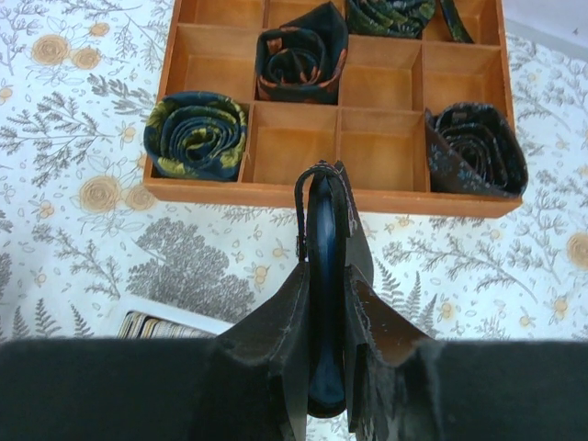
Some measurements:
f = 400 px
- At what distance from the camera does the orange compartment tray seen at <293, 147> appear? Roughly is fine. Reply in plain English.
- Roughly 416 millimetres from the viewpoint.
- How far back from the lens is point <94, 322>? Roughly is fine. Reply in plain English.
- About 376 millimetres.
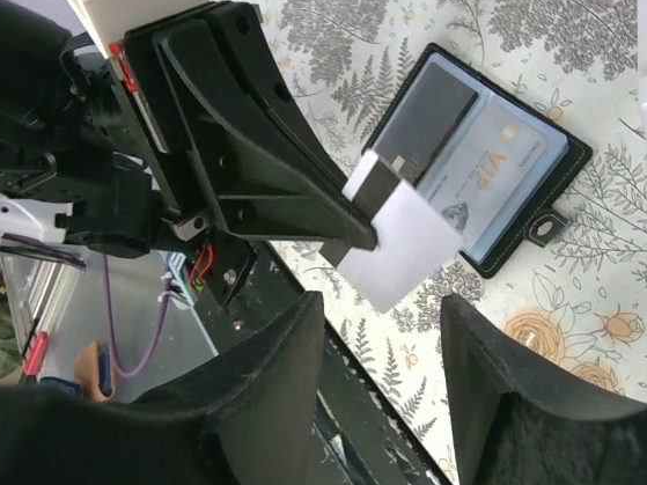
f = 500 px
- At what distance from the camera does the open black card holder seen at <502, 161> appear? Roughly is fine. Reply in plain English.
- Roughly 312 millimetres from the viewpoint.
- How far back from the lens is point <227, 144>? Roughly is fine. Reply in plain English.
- About 240 millimetres.
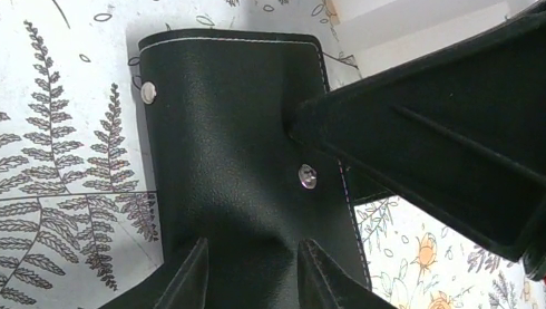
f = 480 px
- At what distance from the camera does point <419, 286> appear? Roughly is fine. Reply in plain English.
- Roughly 244 millimetres from the viewpoint.
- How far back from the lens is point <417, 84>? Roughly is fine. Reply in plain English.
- About 143 millimetres.
